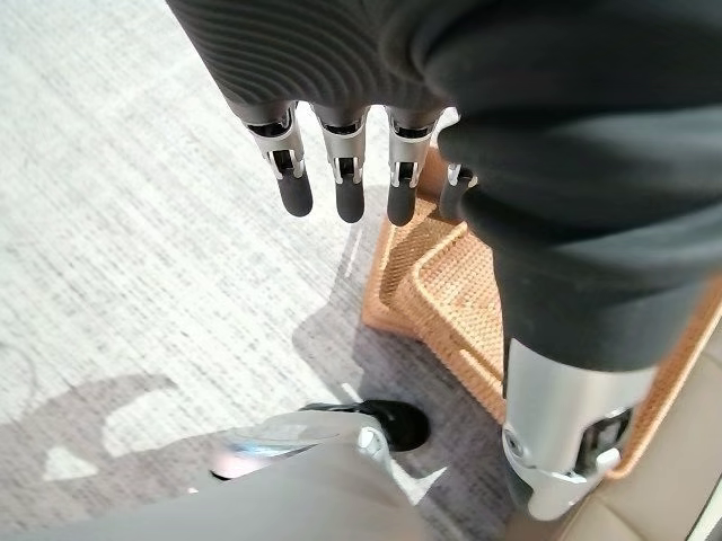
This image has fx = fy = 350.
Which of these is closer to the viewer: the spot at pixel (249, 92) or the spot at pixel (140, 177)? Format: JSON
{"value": "spot at pixel (249, 92)"}
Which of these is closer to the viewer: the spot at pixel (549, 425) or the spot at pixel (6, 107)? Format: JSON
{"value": "spot at pixel (549, 425)"}
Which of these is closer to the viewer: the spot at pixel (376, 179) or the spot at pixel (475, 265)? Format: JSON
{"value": "spot at pixel (475, 265)"}
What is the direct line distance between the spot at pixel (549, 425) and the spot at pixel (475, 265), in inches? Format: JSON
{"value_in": 16.8}
